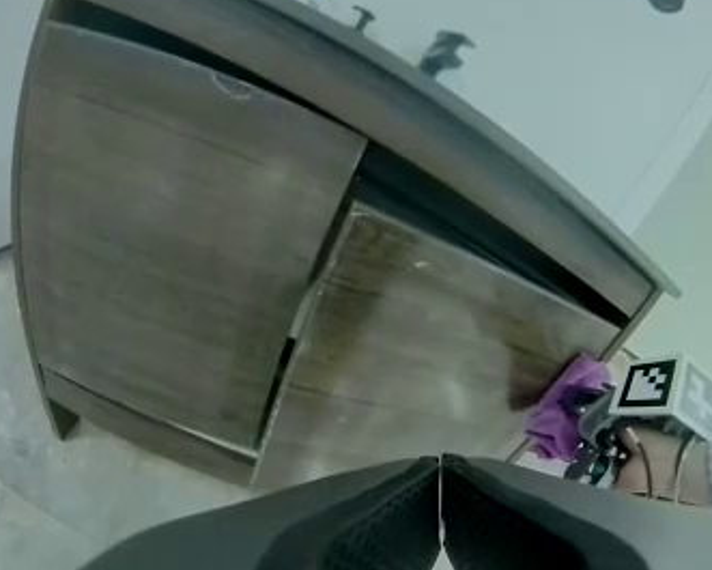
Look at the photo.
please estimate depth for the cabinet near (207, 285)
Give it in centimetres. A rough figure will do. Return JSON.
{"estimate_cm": 35}
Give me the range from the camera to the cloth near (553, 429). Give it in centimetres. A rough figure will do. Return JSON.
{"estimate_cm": 33}
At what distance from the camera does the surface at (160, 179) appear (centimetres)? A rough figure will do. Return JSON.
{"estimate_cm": 30}
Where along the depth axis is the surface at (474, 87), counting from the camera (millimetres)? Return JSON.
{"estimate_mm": 631}
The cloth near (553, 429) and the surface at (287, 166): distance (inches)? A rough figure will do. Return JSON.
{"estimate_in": 16}
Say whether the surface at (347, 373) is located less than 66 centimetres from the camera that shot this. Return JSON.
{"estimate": true}
